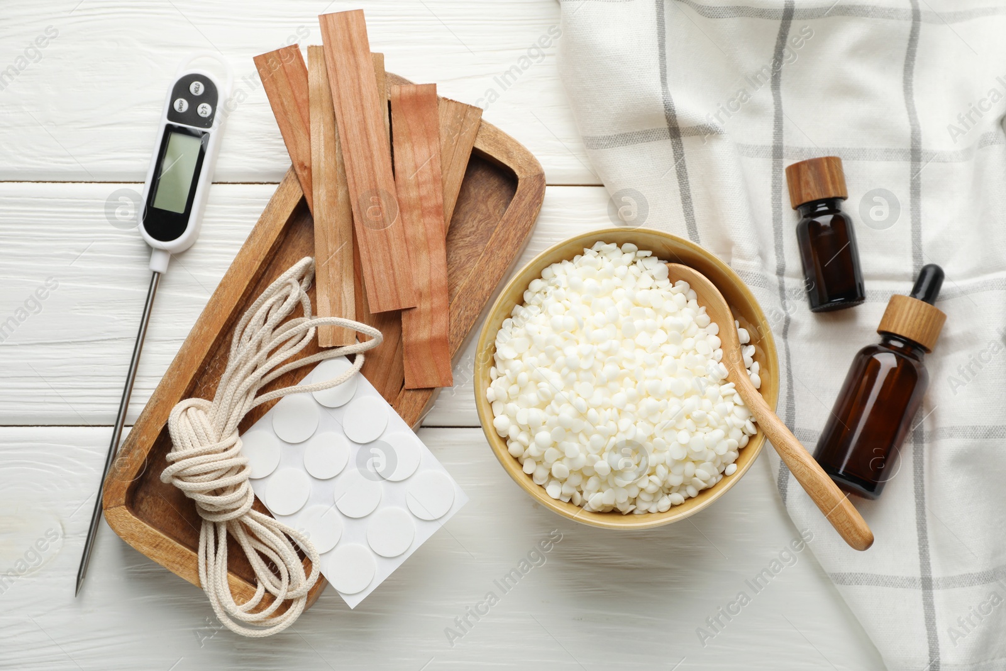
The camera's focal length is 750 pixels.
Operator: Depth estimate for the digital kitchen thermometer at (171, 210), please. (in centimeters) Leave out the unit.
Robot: 34.9
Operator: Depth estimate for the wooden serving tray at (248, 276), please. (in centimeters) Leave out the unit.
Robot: 32.7
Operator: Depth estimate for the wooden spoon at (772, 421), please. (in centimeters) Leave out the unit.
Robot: 29.8
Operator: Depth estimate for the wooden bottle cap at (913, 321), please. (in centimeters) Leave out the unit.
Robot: 31.8
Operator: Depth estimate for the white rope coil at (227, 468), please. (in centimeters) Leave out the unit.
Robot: 31.0
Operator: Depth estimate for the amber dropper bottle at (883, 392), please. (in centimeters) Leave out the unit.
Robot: 32.2
